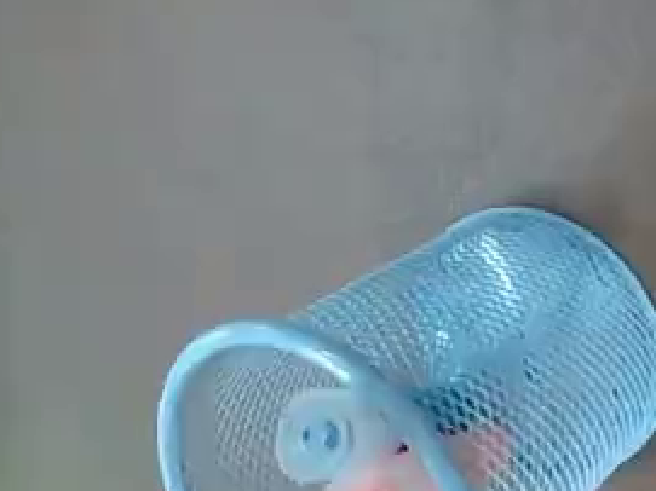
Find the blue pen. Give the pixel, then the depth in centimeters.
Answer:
[323,438], 17.1 centimeters

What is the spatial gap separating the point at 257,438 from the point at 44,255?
22.6 cm

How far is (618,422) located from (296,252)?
132mm

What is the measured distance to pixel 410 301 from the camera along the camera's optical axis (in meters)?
0.21

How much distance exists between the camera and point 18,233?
1.414 feet

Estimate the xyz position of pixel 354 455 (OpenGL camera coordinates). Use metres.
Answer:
(0.005, -0.038, -0.170)

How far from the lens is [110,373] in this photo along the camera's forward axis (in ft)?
1.37

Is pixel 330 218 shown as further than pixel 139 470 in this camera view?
No

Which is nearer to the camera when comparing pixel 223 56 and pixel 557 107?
pixel 557 107

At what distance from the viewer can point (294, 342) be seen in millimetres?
183

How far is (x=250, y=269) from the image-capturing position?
33.5 centimetres

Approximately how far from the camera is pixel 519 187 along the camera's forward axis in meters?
0.25

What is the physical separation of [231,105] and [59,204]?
0.12 m

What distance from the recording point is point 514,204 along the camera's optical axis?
0.25 m

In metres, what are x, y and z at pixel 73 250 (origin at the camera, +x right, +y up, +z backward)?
(-0.103, -0.002, -0.406)

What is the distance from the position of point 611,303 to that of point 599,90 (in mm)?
53

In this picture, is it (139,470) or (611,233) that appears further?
(139,470)

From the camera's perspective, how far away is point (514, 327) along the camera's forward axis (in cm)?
20.3
